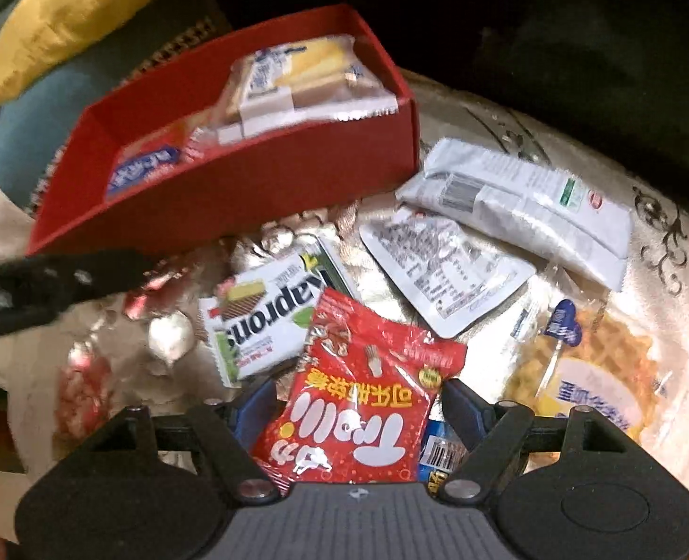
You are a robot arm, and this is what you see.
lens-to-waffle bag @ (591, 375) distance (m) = 0.118
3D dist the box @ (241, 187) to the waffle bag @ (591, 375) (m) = 0.201
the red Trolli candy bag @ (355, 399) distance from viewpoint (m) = 0.139
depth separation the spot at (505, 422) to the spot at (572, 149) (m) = 0.138
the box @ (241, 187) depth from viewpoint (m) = 0.190
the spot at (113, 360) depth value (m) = 0.212
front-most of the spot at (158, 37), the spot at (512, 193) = spot at (512, 193)
